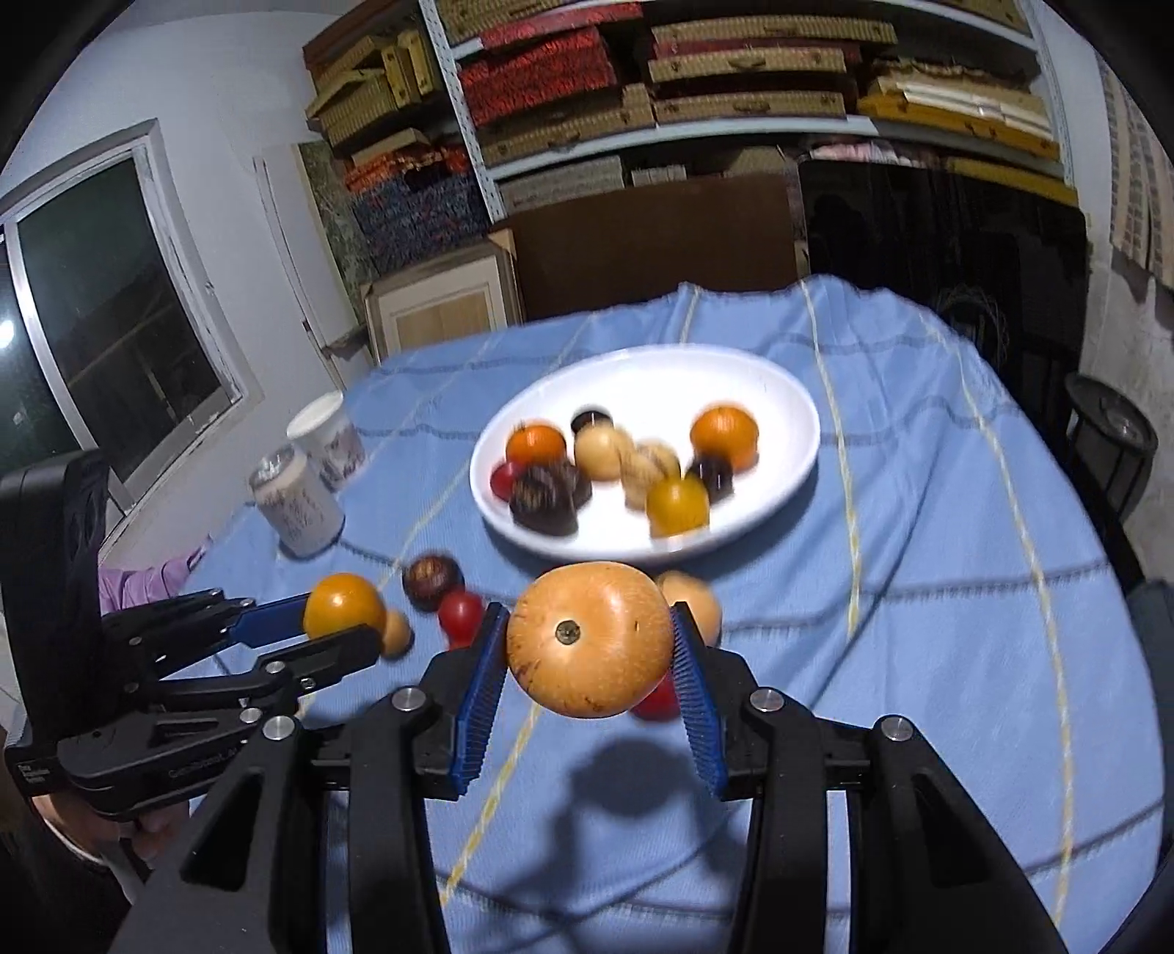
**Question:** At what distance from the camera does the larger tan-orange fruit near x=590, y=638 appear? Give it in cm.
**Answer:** ~9.6 cm

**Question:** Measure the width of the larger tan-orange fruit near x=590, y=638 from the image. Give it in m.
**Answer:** ~0.039 m

